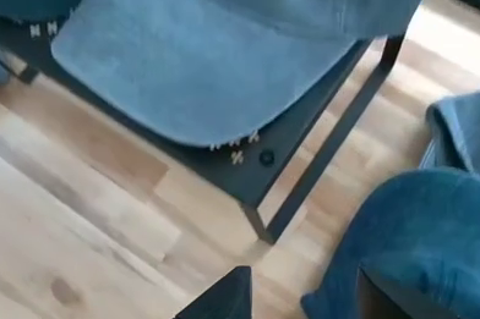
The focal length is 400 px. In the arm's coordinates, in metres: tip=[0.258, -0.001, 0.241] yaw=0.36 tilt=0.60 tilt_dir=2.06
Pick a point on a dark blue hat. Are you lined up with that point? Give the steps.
Dark blue hat: at (436, 262)
Going straight down, the gripper lands at: (309, 298)
Error right in the picture ≈ 0.096 m
Error up in the picture ≈ 0.025 m
Picture right, in the arm's axes = (cos(yaw), sin(yaw)) = (cos(0.36), sin(0.36)) = (0.936, 0.352)
Picture up, in the arm's axes = (-sin(yaw), cos(yaw)) = (-0.352, 0.936)
Move = error right × picture right + error up × picture up = 0.096 × (0.936, 0.352) + 0.025 × (-0.352, 0.936) = (0.081, 0.057) m
Target = tip + move = (0.258, -0.001) + (0.081, 0.057) = (0.339, 0.056) m
Distance to move = √(0.081² + 0.057²) = 0.099 m
Lined up (within 0.02 m)? 0.099 ≥ 0.02, so no
